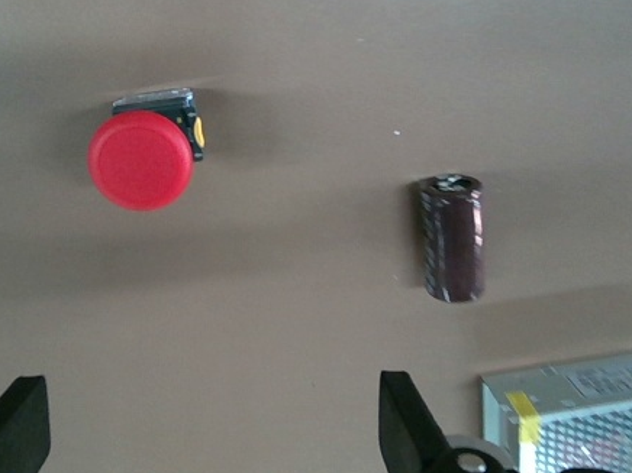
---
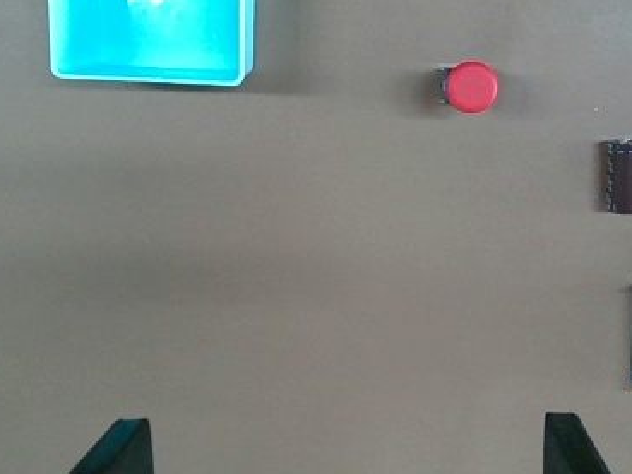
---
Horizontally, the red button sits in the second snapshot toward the right.
